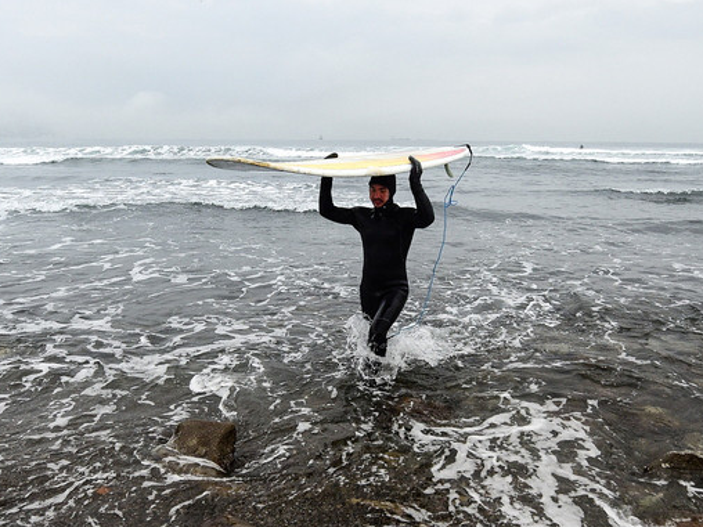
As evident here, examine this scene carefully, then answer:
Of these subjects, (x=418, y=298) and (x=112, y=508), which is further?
(x=418, y=298)

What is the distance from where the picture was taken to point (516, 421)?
643cm

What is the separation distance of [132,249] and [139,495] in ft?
41.8

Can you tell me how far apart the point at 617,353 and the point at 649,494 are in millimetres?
3779

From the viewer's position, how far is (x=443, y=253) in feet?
53.7

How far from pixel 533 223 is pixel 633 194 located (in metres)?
9.96

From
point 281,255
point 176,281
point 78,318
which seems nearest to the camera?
point 78,318

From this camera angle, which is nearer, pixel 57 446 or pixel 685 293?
pixel 57 446

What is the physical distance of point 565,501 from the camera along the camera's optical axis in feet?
15.9

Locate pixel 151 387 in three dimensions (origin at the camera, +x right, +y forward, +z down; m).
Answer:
(-2.57, 7.47, 1.65)

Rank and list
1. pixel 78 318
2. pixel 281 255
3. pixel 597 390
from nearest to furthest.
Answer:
pixel 597 390 → pixel 78 318 → pixel 281 255

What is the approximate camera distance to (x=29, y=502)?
4.95 meters

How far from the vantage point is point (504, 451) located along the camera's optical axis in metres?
5.75

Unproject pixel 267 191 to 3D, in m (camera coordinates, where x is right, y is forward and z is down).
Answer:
(-4.06, 29.61, -3.36)

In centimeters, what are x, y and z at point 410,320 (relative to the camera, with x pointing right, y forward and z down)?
(108, 1025, 106)

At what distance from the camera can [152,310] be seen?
11.0 meters

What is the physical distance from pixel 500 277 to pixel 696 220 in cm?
1202

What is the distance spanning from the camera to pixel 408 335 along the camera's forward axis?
914 centimetres

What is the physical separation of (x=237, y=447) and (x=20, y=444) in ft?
7.34

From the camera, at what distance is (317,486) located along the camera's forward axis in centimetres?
513

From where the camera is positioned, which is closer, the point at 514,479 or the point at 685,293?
the point at 514,479

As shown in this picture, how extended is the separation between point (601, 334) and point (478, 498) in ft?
17.5

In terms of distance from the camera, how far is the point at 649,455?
18.0ft
